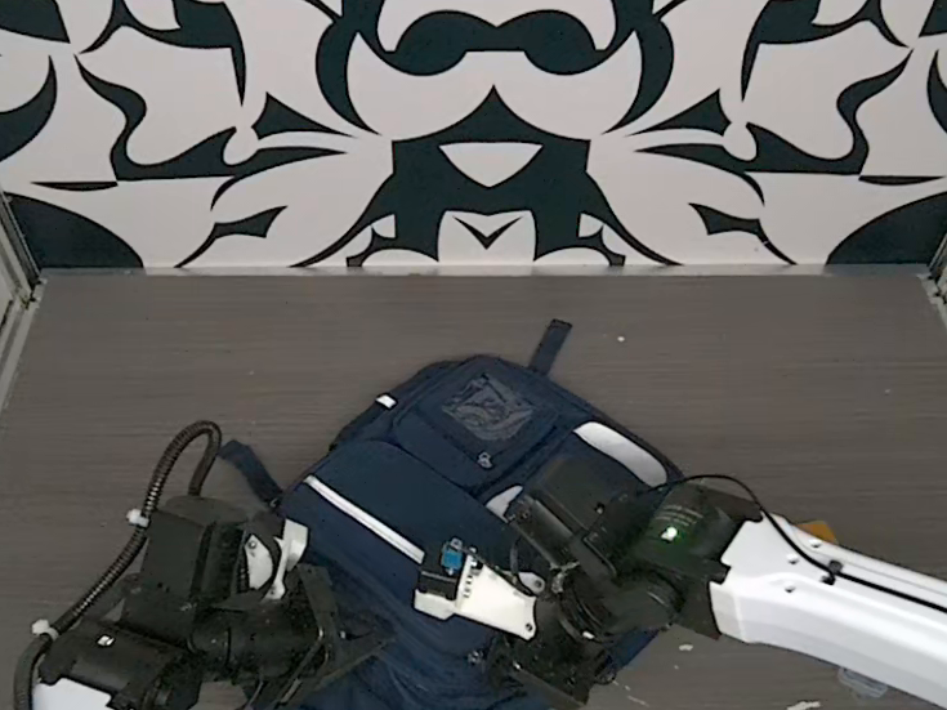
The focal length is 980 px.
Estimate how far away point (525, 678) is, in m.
0.685
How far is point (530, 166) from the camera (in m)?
1.177
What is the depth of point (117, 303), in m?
1.256
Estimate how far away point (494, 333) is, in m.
1.167
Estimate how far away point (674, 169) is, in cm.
118.3
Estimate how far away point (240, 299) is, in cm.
125.5
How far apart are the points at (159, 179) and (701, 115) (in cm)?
64.7
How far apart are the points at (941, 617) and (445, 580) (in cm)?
32.5
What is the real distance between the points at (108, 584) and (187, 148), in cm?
64.8
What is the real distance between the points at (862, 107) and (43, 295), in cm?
101.9
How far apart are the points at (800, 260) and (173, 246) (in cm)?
82.4
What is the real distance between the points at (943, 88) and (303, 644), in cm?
93.0
